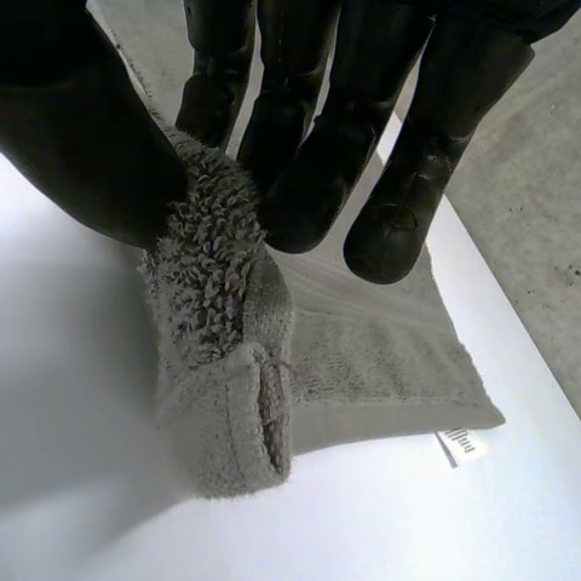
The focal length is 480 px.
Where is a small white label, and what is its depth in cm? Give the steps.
Location: (461, 444)
Edges: (456, 429), (471, 460)
Size in pixels = √((471 − 456)² + (460 − 429)²) = 34 px
True size ≈ 2.4 cm
Distance from the camera = focal length × true size ÷ size in pixels = 480 × 2.4 ÷ 34 = 33.9 cm
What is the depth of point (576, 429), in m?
0.512
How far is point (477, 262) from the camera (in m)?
0.579
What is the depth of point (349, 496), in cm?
23.0
